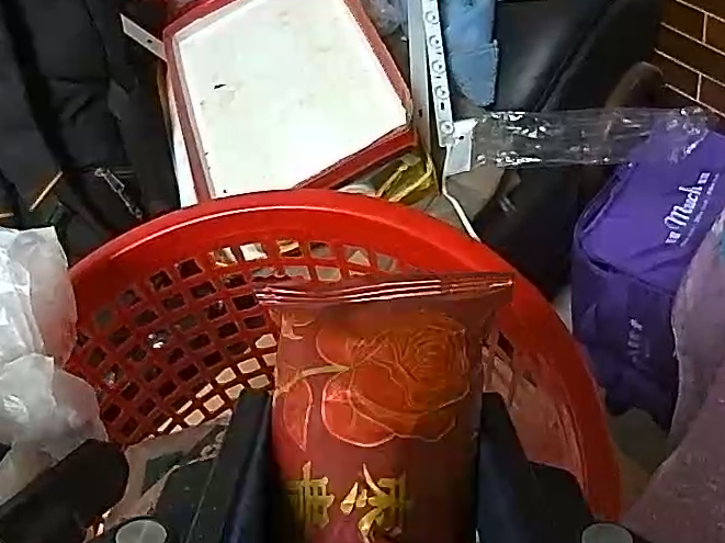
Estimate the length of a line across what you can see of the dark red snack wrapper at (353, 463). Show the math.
True size ≈ 3.2 cm
Edge pixels: (275, 460), (475, 469)
Apparent size = √((475 − 275)² + (469 − 460)²) = 200 px
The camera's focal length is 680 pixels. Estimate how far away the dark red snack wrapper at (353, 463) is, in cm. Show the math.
Distance from the camera = focal length × true size ÷ apparent size = 680 × 3.2 ÷ 200 = 10.9 cm
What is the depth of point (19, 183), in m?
0.621
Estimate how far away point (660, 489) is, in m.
0.178
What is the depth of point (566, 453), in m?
0.161
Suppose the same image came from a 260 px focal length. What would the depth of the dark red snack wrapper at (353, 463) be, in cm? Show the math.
Distance from the camera = focal length × true size ÷ apparent size = 260 × 3.2 ÷ 200 = 4.2 cm
